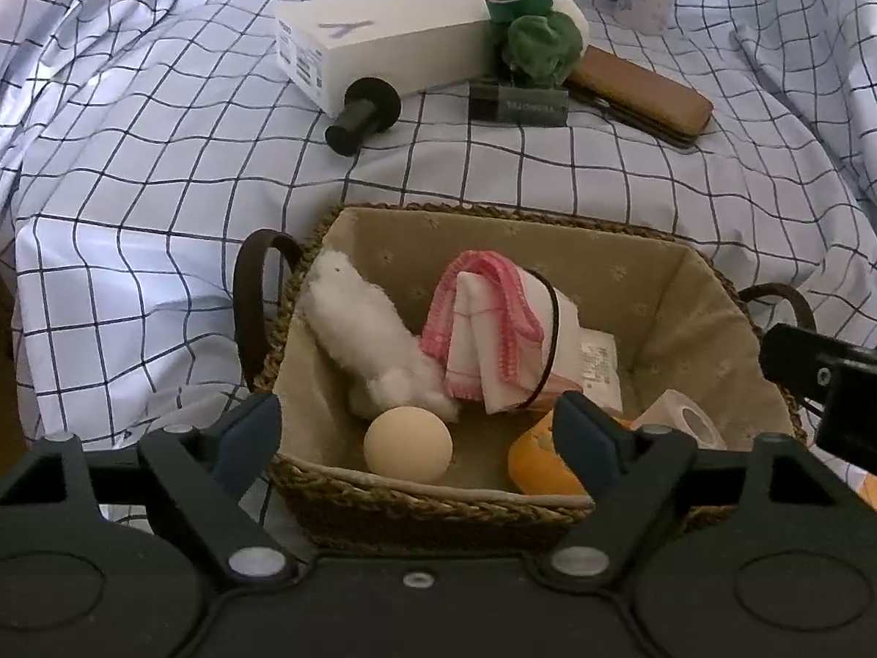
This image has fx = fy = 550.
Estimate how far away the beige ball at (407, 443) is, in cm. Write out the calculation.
Actual size ≈ 3.8 cm
Endpoints: (364, 437), (452, 450)
Size in the image = sqrt((452 - 364)^2 + (450 - 437)^2) = 89 px
Depth = focal length * actual size / size in the image = 550 * 3.8 / 89 = 23.5 cm
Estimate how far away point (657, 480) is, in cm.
7.6
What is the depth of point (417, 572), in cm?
5.9
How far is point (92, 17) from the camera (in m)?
0.381
